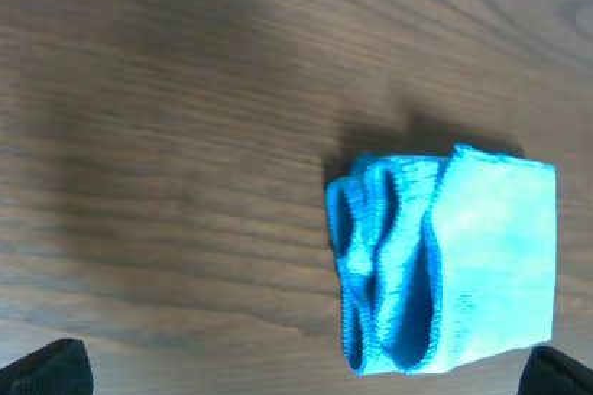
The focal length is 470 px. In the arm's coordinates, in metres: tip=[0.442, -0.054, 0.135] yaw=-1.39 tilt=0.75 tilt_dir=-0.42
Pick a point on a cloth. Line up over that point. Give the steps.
Cloth: pixel (444, 223)
Where the gripper would land: (156, 307)
Offset right in the image ≈ 0.135 m
Offset up in the image ≈ 0.043 m
Image right, in the arm's axes = (cos(yaw), sin(yaw)) = (cos(-1.39), sin(-1.39)) = (0.180, -0.984)
Image up, in the arm's axes = (-sin(yaw), cos(yaw)) = (0.984, 0.180)
Move = offset right · image right + offset up · image up = 0.135 · (0.180, -0.984) + 0.043 · (0.984, 0.180) = (0.067, -0.125) m
New position = tip + move = (0.442, -0.054) + (0.067, -0.125) = (0.509, -0.179) m
Length of the move = √(0.067² + (-0.125)²) = 0.142 m
Lined up already (within 0.02 m)? 0.142 ≥ 0.02, so no
